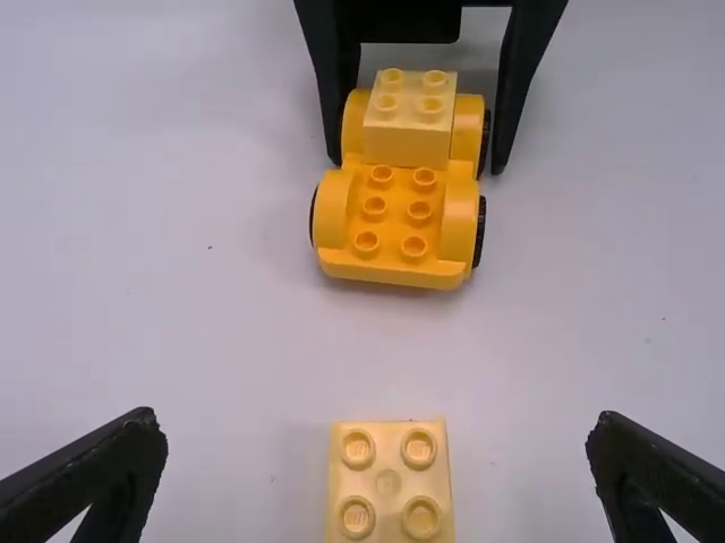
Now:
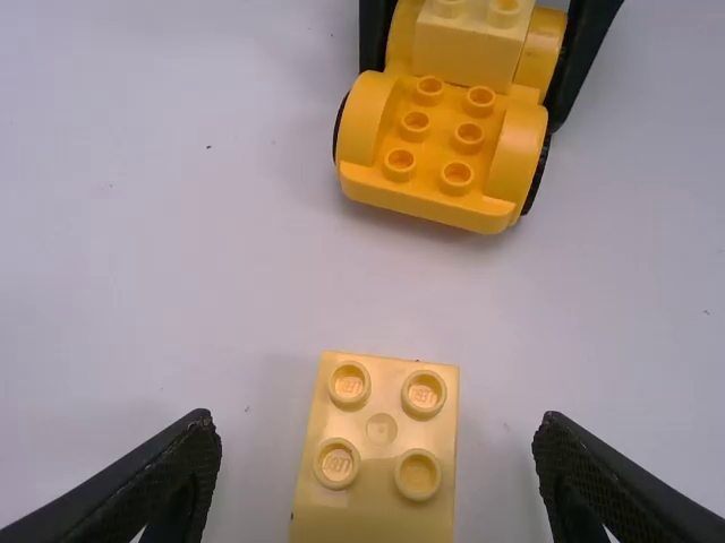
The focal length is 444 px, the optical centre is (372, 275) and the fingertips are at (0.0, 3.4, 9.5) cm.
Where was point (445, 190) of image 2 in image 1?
[407, 260]
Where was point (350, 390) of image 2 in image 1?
[359, 453]
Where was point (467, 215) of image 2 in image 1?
[427, 277]
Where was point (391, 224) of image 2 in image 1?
[367, 291]
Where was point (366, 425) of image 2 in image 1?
[375, 481]
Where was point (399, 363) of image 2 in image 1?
[396, 425]
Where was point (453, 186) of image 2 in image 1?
[412, 256]
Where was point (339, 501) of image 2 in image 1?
out of view
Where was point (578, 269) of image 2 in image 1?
[532, 307]
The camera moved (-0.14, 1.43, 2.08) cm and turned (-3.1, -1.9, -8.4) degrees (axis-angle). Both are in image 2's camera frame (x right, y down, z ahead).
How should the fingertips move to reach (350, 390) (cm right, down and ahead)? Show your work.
Same point in image 1: (359, 453)
Lens distortion: small
Corrected for the turn = (359, 453) rotated by (3.1, 1.9, 8.4) degrees = (350, 423)
Disparity in y = 423 - 390 = 33 px
Pixels from centre = 423 - 275 = 148 px
Depth = (focal length · move down - pixels from centre · move ahead) / disparity = (444 · 1.43 - 148 · 2.08) / 33 = (634.92 - 307.84) / 33 = 327.08 / 33 = 9.9 cm
Right of the camera = (x - centre x) · depth / focal length = (350 - 372) · 9.9 / 444 = -0.5 cm
Down from the camera = (y - centre y) · depth / focal length = (390 - 275) · 9.9 / 444 = 2.6 cm
Offset = (right, down, depth) - fingertips = (-0.5, 2.6, 9.9) - (0.0, 3.4, 9.5) = (-0.5, -0.8, 0.4) cm
If I closed now, would that point be between the fingertips? maybe
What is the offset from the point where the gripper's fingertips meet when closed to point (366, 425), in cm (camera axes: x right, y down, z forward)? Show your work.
Same point in image 1: (375, 481)
Lens distortion: small
Corrected for the turn = (375, 481) rotated by (3.1, 1.9, 8.4) degrees = (362, 452)
Disparity in y = 452 - 425 = 27 px
Pixels from centre = 452 - 275 = 177 px
Depth = (focal length · move down - pixels from centre · move ahead) / disparity = (444 · 1.43 - 177 · 2.08) / 27 = (634.92 - 368.16) / 27 = 266.76 / 27 = 9.9 cm
Right of the camera = (x - centre x) · depth / focal length = (366 - 372) · 9.9 / 444 = -0.1 cm
Down from the camera = (y - centre y) · depth / focal length = (425 - 275) · 9.9 / 444 = 3.3 cm
Offset = (right, down, depth) - fingertips = (-0.1, 3.3, 9.9) - (0.0, 3.4, 9.5) = (-0.1, -0.1, 0.4) cm
If I closed now, would that point be between the fingertips? yes
